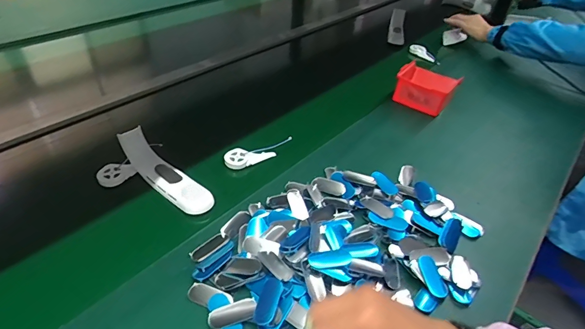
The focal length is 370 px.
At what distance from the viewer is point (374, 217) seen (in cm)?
56.1

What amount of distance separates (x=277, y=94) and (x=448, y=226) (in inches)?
63.41

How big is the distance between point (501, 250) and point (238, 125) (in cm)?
179.5

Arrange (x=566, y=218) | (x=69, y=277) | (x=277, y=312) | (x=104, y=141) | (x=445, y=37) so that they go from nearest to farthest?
1. (x=277, y=312)
2. (x=69, y=277)
3. (x=566, y=218)
4. (x=445, y=37)
5. (x=104, y=141)

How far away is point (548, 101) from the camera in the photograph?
0.889 metres

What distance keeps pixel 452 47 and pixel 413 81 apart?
1.496 ft

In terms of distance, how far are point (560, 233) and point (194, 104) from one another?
71.62 inches

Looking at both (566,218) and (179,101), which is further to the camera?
(179,101)

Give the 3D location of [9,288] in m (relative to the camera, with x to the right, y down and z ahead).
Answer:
(-0.465, 0.205, 0.610)

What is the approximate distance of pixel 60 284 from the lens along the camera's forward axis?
657 millimetres

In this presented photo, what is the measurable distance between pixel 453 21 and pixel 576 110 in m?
0.424

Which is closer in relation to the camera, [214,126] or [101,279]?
[101,279]

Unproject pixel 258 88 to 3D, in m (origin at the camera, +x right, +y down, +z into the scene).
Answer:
(-0.187, -0.423, 2.054)

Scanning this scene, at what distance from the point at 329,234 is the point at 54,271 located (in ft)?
1.639

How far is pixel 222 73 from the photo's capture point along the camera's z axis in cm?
199.0

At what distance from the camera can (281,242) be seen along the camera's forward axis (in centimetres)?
50.6

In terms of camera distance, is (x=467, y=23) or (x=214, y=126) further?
(x=214, y=126)

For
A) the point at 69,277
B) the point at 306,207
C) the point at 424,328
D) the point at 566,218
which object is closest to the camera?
the point at 424,328

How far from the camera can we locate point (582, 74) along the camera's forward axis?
35.03 inches

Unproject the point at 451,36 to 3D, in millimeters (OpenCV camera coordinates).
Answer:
(489, -395, 1140)

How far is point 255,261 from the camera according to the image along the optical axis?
481mm

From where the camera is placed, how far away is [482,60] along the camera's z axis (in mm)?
1034

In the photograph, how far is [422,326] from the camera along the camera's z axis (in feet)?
1.020
